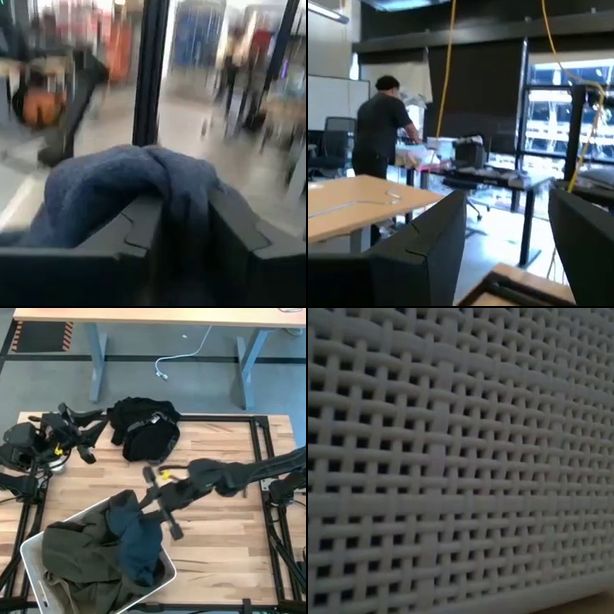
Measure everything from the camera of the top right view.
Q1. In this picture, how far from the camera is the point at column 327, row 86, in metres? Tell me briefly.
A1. 4.18 m from the camera.

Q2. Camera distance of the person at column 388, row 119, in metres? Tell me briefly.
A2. About 2.23 m.

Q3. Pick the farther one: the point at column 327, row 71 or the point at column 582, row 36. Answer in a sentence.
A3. The point at column 327, row 71 is the farther one.

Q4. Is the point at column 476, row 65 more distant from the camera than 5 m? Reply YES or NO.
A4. NO

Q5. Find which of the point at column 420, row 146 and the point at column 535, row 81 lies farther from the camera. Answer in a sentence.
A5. That would be the point at column 535, row 81.

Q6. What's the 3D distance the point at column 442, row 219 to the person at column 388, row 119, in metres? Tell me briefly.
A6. ~2.25 m

